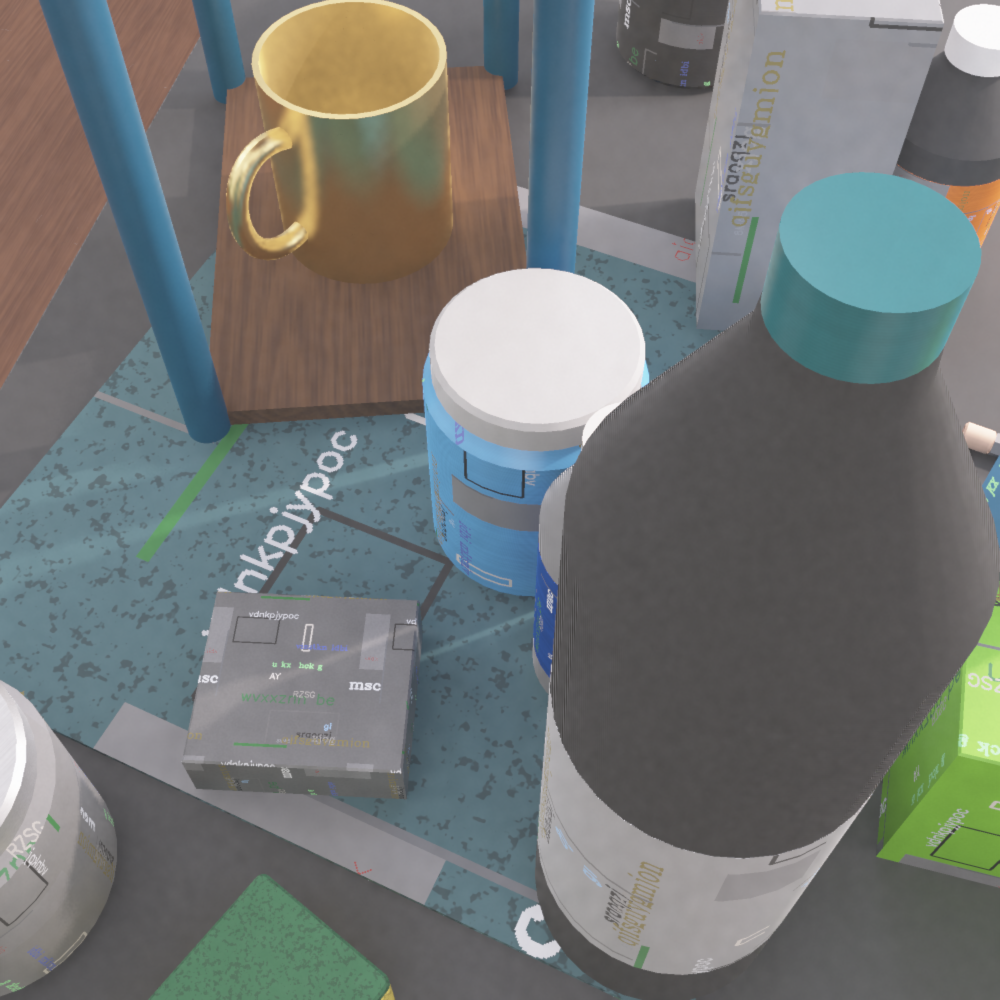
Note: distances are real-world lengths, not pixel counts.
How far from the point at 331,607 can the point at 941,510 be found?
0.979 feet

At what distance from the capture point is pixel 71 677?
0.484 metres

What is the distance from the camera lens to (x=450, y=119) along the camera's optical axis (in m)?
0.661

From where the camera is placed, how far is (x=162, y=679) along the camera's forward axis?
0.484 m

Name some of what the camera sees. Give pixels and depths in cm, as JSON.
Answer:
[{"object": "bottle", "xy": [761, 595], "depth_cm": 21.3}, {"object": "box", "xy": [306, 696], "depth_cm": 45.0}]

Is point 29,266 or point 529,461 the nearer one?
point 529,461

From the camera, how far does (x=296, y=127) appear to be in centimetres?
52.1

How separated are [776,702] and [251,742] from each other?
264 millimetres

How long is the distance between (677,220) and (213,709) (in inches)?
13.88

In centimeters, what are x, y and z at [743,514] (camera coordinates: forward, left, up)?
(20.8, -4.2, -0.2)

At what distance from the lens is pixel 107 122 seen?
40.3 cm

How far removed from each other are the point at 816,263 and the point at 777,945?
31.8cm

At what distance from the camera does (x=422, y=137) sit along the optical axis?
0.537 metres

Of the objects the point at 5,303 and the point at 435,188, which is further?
the point at 5,303

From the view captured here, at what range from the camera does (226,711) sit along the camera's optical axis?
44.6 cm

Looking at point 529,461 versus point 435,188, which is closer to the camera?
point 529,461

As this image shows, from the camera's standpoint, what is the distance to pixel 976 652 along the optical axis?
38.5 cm

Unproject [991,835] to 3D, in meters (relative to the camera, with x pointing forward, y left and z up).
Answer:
(0.406, -0.164, -0.112)
